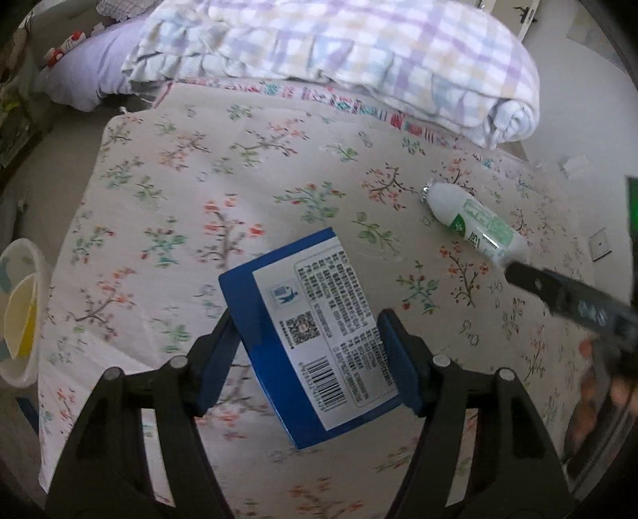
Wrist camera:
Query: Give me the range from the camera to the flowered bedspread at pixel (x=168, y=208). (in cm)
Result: It's roughly 17.7 centimetres from the lens.
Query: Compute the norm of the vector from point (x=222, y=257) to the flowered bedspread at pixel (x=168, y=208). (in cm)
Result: Roughly 6.9 centimetres in a straight line.
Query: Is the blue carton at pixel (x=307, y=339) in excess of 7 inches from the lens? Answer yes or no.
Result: No
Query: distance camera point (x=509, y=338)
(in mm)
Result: Roughly 159 millimetres.
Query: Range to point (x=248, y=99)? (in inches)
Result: That's 9.6 inches.
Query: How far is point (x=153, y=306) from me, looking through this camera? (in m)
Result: That's 0.143 metres.
